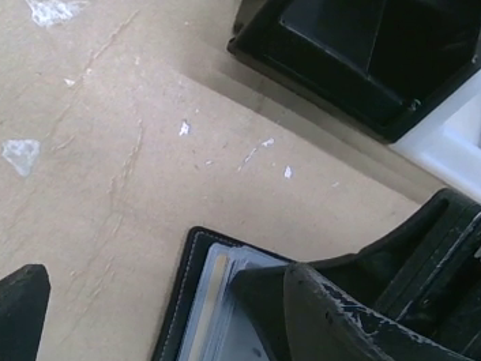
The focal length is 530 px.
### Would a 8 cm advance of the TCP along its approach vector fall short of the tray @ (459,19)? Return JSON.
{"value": true}

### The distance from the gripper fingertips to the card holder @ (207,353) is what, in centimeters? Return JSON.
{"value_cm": 13.7}

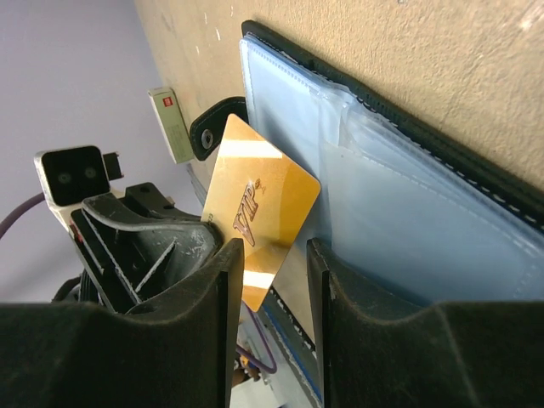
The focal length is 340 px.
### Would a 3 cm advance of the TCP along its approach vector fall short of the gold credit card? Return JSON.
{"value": false}

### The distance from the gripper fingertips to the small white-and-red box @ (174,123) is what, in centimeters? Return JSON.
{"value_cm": 42.5}

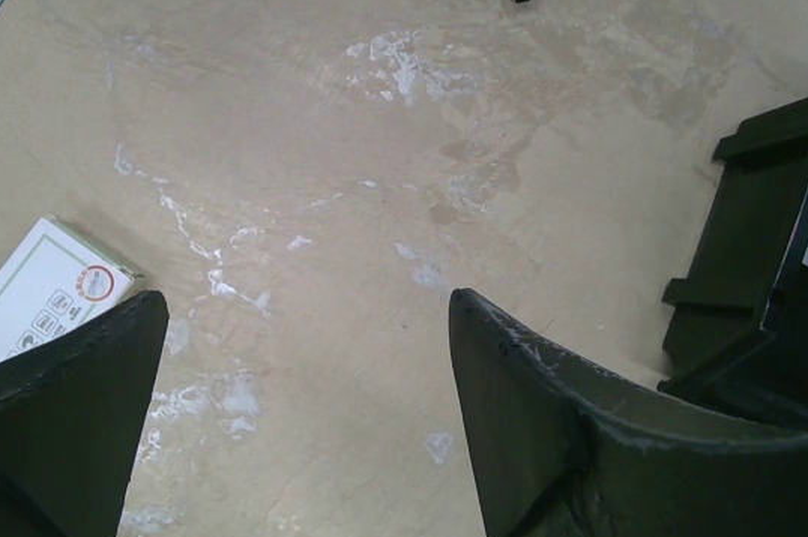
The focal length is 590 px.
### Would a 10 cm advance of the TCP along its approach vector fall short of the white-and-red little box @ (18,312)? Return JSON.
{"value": false}

